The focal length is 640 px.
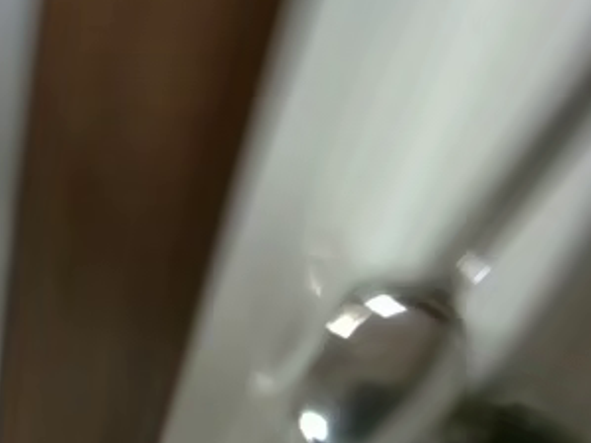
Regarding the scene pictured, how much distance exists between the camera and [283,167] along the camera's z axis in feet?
0.527

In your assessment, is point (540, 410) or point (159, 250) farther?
point (159, 250)

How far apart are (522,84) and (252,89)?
7.7cm

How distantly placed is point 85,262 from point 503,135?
0.169 metres

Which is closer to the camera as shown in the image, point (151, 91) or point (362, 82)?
point (362, 82)

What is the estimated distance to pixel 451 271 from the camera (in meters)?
0.188

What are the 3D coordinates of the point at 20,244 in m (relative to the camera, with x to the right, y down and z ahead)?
(-0.123, 0.010, 0.273)

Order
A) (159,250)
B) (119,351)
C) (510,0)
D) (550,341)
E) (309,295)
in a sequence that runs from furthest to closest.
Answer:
(119,351) > (159,250) > (309,295) > (550,341) > (510,0)

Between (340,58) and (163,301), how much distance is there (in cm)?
13.2

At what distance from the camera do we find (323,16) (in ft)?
0.469

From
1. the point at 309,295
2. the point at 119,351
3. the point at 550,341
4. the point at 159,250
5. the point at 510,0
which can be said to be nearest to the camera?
the point at 510,0

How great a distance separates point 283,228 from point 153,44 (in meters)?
0.082

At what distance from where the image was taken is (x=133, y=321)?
0.260m

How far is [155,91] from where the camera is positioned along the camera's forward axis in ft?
0.701

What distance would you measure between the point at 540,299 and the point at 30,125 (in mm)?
192

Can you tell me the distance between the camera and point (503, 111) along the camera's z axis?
16.9cm

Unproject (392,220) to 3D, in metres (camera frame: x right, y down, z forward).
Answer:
(0.027, 0.000, 0.191)

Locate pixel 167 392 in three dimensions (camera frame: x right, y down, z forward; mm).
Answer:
(-55, 72, 268)

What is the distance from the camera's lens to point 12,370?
12.29 inches

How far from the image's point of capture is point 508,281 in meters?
0.182

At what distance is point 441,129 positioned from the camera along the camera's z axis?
6.96 inches

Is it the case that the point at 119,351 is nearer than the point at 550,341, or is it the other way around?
the point at 550,341

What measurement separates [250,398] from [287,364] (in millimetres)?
17
